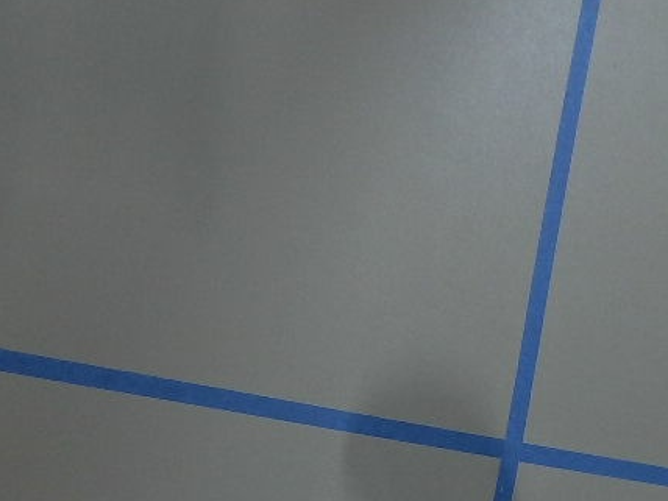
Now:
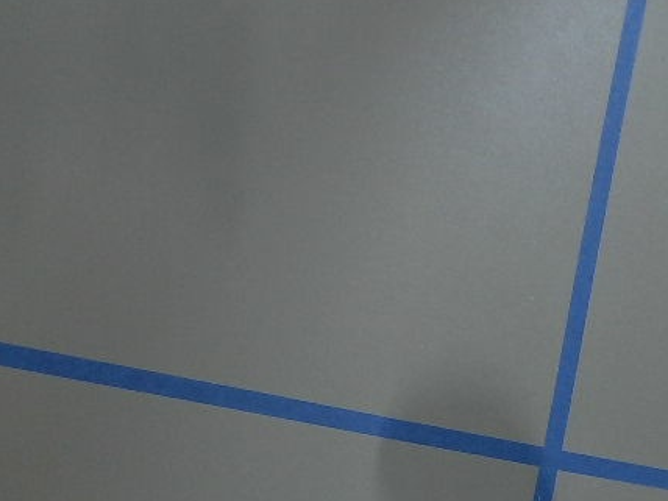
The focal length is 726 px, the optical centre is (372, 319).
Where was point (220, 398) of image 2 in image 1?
[191, 396]
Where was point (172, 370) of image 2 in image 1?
[143, 369]
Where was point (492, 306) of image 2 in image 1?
[453, 305]
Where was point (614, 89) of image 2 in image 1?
[568, 95]
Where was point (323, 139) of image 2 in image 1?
[288, 145]
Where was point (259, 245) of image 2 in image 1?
[227, 248]
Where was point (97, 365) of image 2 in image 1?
[70, 365]
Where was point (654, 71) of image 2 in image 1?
[607, 77]
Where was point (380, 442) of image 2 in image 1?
[346, 437]
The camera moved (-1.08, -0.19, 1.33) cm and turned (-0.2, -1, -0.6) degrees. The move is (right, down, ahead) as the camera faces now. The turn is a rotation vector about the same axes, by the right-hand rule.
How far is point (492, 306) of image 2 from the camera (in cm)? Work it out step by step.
Match in image 1: (453, 305)
Lens distortion: small
Corrected for the turn = (453, 305) rotated by (0.2, 1, 0.6) degrees = (466, 303)
Disparity in x = 466 − 492 = -26 px
Pixels from centre = 466 − 372 = 94 px
Depth = (focal length × move right − pixels from centre × move ahead) / disparity = (726 × (-1.08) − 94 × 1.33) / (-26) = (-784.08 − 125.02) / (-26) = -909.1 / (-26) = 35.0 cm
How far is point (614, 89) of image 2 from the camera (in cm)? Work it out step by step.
Match in image 1: (568, 95)
Lens distortion: small
Corrected for the turn = (568, 95) rotated by (0.2, 1, 0.6) degrees = (584, 93)
Disparity in x = 584 − 614 = -30 px
Pixels from centre = 584 − 372 = 212 px
Depth = (focal length × move right − pixels from centre × move ahead) / disparity = (726 × (-1.08) − 212 × 1.33) / (-30) = (-784.08 − 281.96) / (-30) = -1066.04 / (-30) = 35.5 cm
